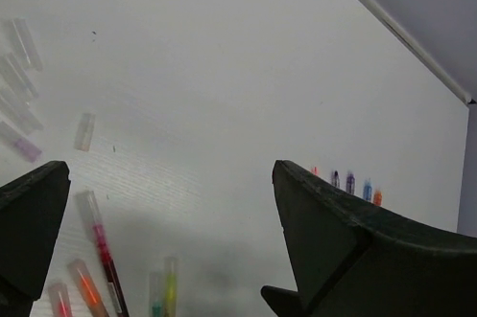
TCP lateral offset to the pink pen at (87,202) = 7.8 cm to the left
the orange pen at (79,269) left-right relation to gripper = Left
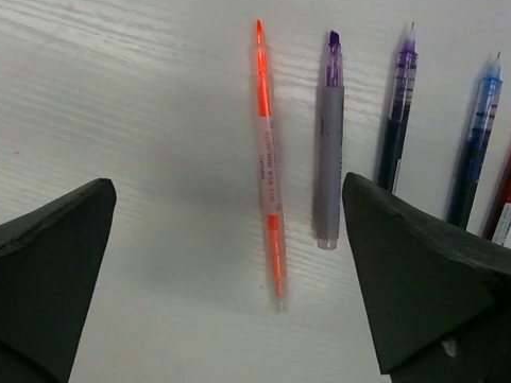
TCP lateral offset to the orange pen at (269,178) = 1.9 cm to the right
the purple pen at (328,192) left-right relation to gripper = Right
